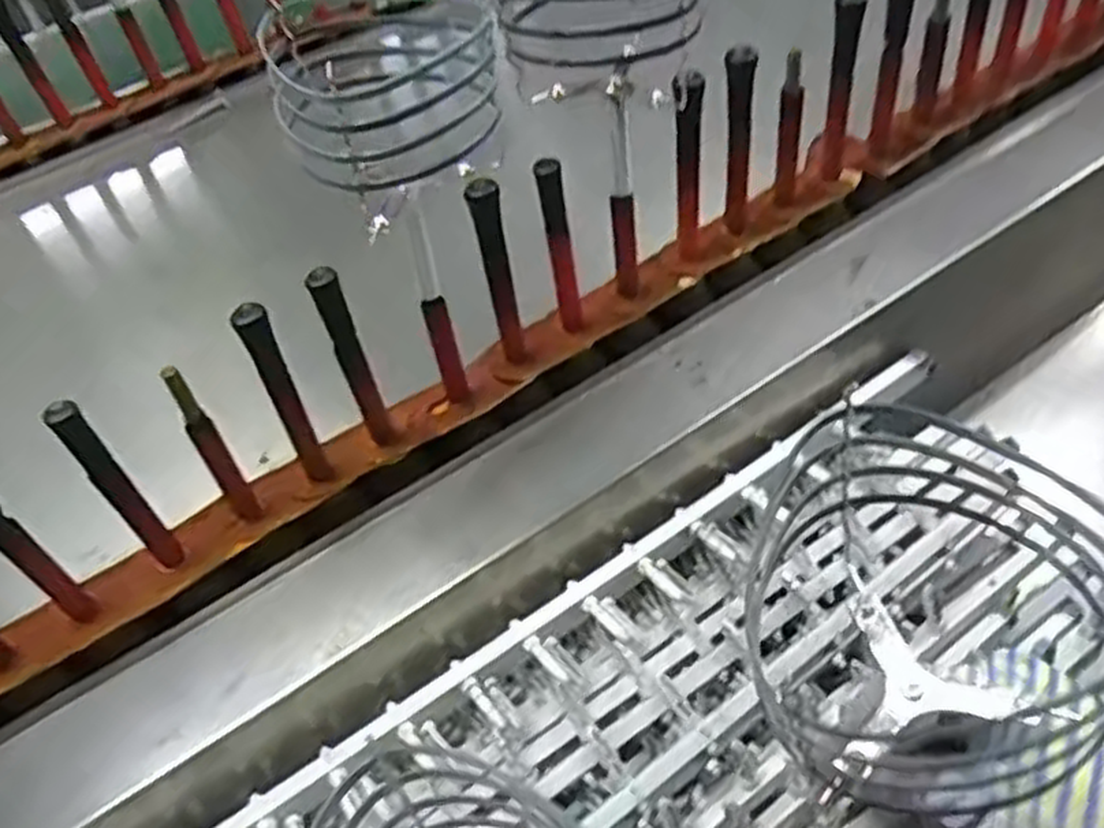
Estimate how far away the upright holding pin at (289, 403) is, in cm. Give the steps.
Edge pixels: (241, 304), (330, 480)
Actual size ≈ 11.9 cm
Size in the image = √((330 − 241)² + (480 − 304)²) = 197 px
Focal length ≈ 900 px
Depth = focal length × actual size ÷ size in the image = 900 × 11.9 ÷ 197 = 54.4 cm
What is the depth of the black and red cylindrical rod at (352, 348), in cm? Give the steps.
Edge pixels: (316, 267), (385, 446)
Actual size ≈ 11.9 cm
Size in the image = √((385 − 316)² + (446 − 267)²) = 192 px
Depth = focal length × actual size ÷ size in the image = 900 × 11.9 ÷ 192 = 55.8 cm
